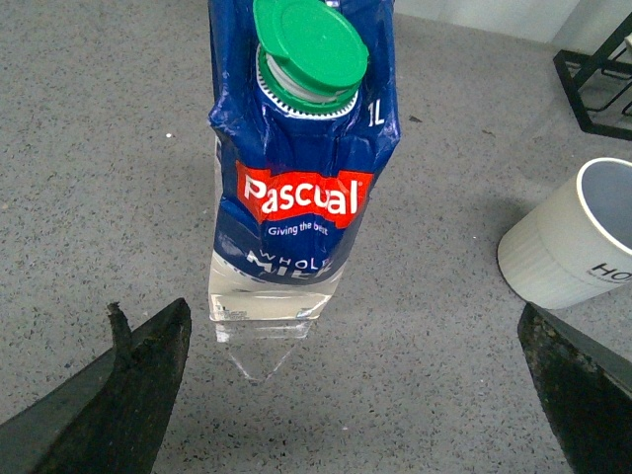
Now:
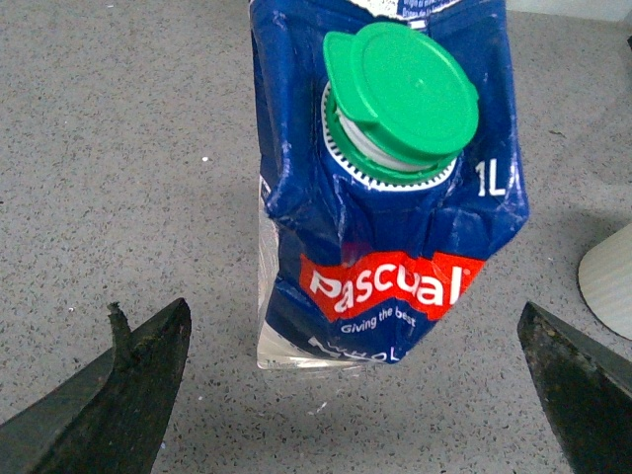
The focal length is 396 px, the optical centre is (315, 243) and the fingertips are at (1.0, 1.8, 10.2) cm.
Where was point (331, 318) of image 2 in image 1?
[259, 219]
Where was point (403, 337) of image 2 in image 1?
[320, 247]
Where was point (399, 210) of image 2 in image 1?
[312, 135]
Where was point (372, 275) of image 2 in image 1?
[294, 190]
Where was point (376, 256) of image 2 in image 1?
[297, 174]
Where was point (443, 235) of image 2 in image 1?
[344, 156]
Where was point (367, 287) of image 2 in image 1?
[289, 199]
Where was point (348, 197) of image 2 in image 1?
[272, 121]
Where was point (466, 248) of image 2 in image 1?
[359, 164]
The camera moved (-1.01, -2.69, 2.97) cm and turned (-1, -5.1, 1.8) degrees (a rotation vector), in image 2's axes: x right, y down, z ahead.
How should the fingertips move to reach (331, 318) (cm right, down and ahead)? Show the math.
In image 1: (259, 219)
Lens distortion: small
Without the rotation = (259, 219) rotated by (1, 5.1, -1.8) degrees = (294, 213)
Shift in y = 213 − 318 = -105 px
Pixels from centre = 213 − 243 = -30 px
Depth = (focal length × move down − pixels from centre × move ahead) ÷ shift = (396 × (-2.69) − (-30) × 2.97) ÷ (-105) = (-1065.24 − (-89.1)) ÷ (-105) = -976.14 ÷ (-105) = 9.3 cm
Right of the camera = (x − centre x) × depth ÷ focal length = (331 − 315) × 9.3 ÷ 396 = 0.4 cm
Down from the camera = (y − centre y) × depth ÷ focal length = (318 − 243) × 9.3 ÷ 396 = 1.8 cm
Offset = (right, down, depth) − fingertips = (0.4, 1.8, 9.3) − (1.0, 1.8, 10.2) = (-0.6, 0.0, -0.9) cm
Between the fingers? yes
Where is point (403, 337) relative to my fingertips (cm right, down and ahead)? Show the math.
In image 1: (320, 247)
Lens distortion: small
Without the rotation = (320, 247) rotated by (1, 5.1, -1.8) degrees = (355, 239)
Shift in y = 239 − 337 = -98 px
Pixels from centre = 239 − 243 = -4 px
Depth = (focal length × move down − pixels from centre × move ahead) ÷ shift = (396 × (-2.69) − (-4) × 2.97) ÷ (-98) = (-1065.24 − (-11.88)) ÷ (-98) = -1053.36 ÷ (-98) = 10.7 cm
Right of the camera = (x − centre x) × depth ÷ focal length = (403 − 315) × 10.7 ÷ 396 = 2.4 cm
Down from the camera = (y − centre y) × depth ÷ focal length = (337 − 243) × 10.7 ÷ 396 = 2.5 cm
Offset = (right, down, depth) − fingertips = (2.4, 2.5, 10.7) − (1.0, 1.8, 10.2) = (1.4, 0.7, 0.5) cm
Between the fingers? yes
